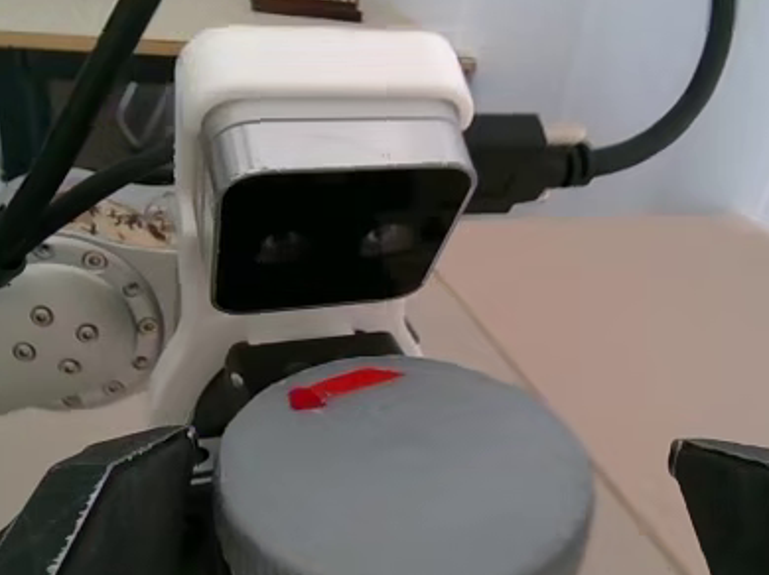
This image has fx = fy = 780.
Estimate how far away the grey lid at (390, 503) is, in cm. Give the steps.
Physical size ≈ 4.3 cm
Endpoints: (217, 503), (592, 503)
Size in pixels = 592 - 217 = 375 px
Depth = focal length · physical size / size in pixels = 780 · 4.3 / 375 = 8.9 cm
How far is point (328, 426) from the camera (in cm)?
10.2
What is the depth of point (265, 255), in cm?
12.3
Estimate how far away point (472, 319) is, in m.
0.58
